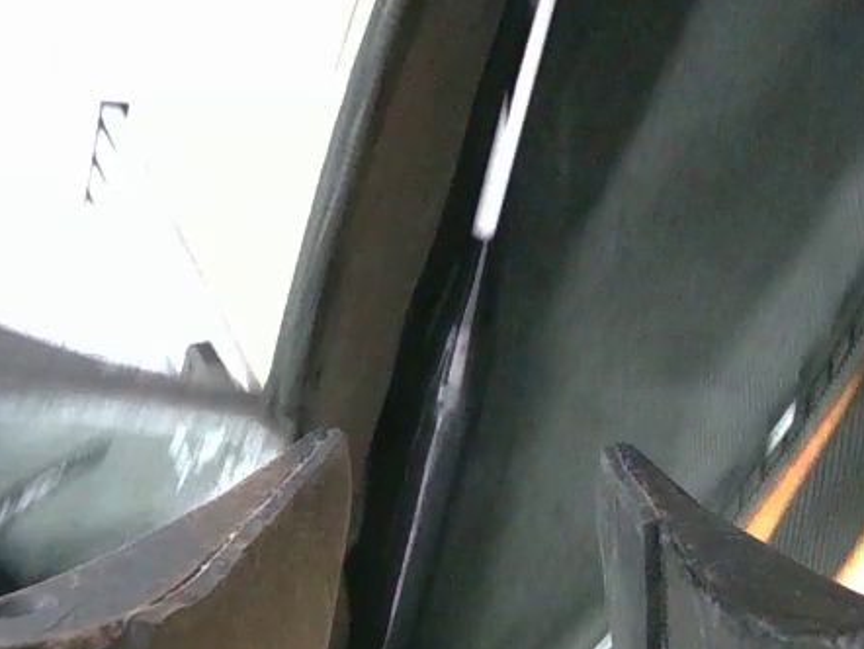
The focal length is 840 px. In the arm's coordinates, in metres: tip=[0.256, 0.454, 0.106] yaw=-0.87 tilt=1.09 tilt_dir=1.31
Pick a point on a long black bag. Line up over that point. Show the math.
Long black bag: pixel (802, 73)
Spot straight below the gripper: (741, 408)
Offset right in the picture ≈ 0.019 m
Offset up in the picture ≈ 0.075 m
Picture right, in the arm's axes = (cos(yaw), sin(yaw)) = (cos(-0.87), sin(-0.87)) = (0.645, -0.764)
Picture up, in the arm's axes = (-sin(yaw), cos(yaw)) = (0.764, 0.645)
Move = offset right × picture right + offset up × picture up = 0.019 × (0.645, -0.764) + 0.075 × (0.764, 0.645) = (0.070, 0.034) m
Goal = tip + move = (0.256, 0.454) + (0.070, 0.034) = (0.326, 0.488) m
Distance to move = √(0.070² + 0.034²) = 0.078 m
Lined up already (within 0.02 m)? 0.078 ≥ 0.02, so no
